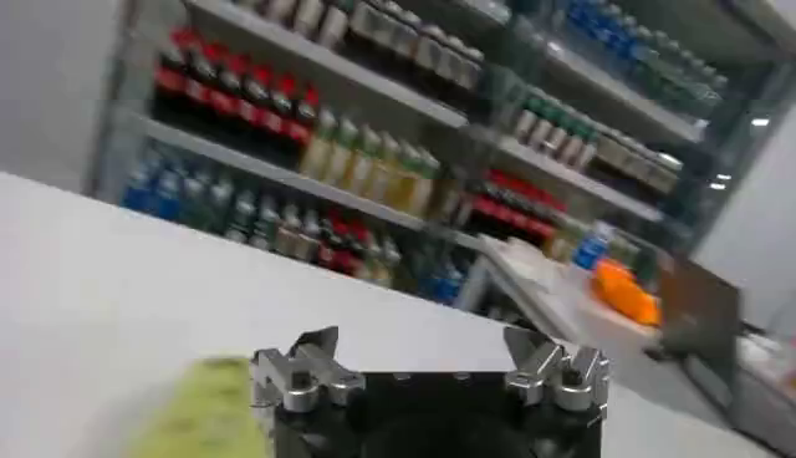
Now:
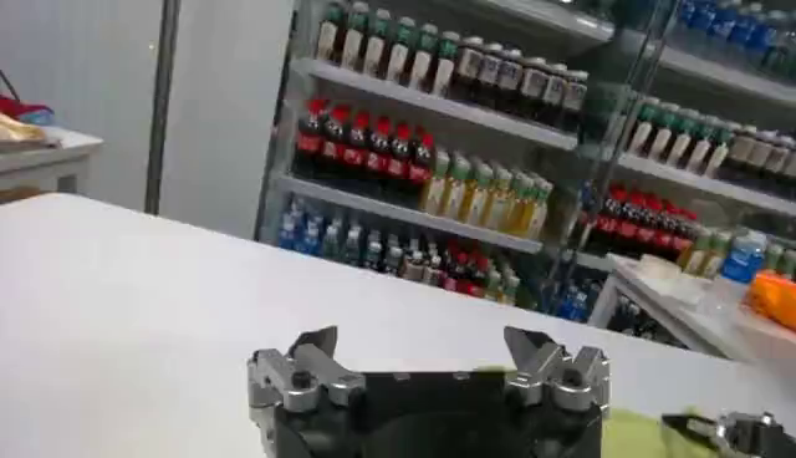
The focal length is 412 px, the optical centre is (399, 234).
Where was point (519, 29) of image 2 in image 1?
out of view
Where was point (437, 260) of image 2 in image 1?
[315, 229]
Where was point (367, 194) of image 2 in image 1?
[239, 149]
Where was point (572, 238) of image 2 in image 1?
[453, 217]
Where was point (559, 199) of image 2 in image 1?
[443, 177]
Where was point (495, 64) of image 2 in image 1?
[392, 25]
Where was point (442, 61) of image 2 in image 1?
[333, 10]
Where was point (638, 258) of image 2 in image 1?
[508, 241]
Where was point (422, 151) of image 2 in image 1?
[305, 108]
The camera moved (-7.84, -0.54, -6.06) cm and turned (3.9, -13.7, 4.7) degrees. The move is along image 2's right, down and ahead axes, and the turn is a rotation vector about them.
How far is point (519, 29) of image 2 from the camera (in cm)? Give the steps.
Same point in image 1: out of view, so can't triangulate
Depth ≈ 145.0 cm
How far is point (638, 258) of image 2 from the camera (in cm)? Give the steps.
Same point in image 1: (508, 241)
Lens distortion: small
Without the rotation = (508, 241) rotated by (-3.9, 13.7, -4.7) degrees = (625, 257)
Disparity in x = 625 - 638 = -13 px
Pixels from centre = 625 - 399 = 226 px
Depth = (focal length × move right - pixels from centre × move ahead) / disparity = (412 × (-7.84) - 226 × (-6.06)) / (-13) = (-3230.08 - (-1369.56)) / (-13) = -1860.52 / (-13) = 143.1 cm
